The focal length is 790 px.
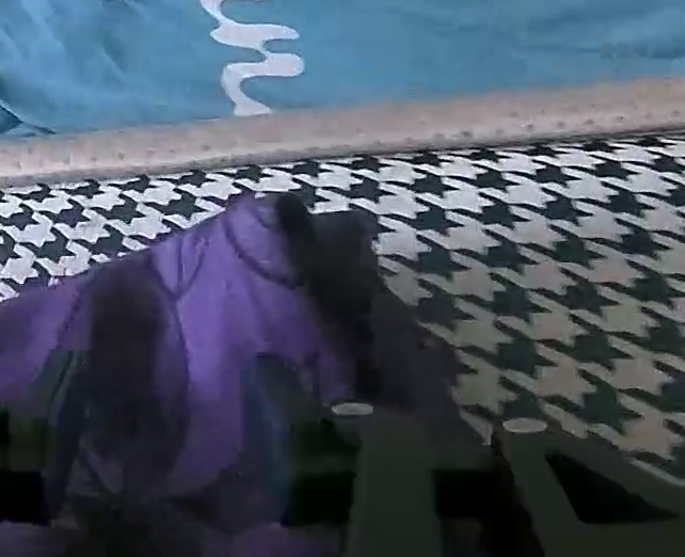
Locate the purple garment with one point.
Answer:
(206, 299)

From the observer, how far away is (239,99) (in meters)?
0.34

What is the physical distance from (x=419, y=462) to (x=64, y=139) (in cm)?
29.7

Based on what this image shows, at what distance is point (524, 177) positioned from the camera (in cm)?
30.5

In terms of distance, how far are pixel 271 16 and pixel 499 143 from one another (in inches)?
4.27

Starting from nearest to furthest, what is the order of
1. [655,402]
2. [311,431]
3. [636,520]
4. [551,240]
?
[636,520]
[311,431]
[655,402]
[551,240]

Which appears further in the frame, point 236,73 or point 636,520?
point 236,73

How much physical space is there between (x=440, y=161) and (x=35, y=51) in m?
0.18

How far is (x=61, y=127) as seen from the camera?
0.34 meters

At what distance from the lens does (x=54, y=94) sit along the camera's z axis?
330 mm

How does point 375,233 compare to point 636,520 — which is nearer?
point 636,520

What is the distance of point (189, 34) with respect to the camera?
0.32 metres

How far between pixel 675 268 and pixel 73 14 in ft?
0.86

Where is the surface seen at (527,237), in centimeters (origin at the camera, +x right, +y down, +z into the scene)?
(6.7, -1.3, 28.1)

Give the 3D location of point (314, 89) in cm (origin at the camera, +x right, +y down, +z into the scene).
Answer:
(-1.1, -8.0, 33.4)

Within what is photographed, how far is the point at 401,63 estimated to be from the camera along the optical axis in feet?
1.08

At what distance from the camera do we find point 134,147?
1.096 ft

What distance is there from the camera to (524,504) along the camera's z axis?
0.247 ft
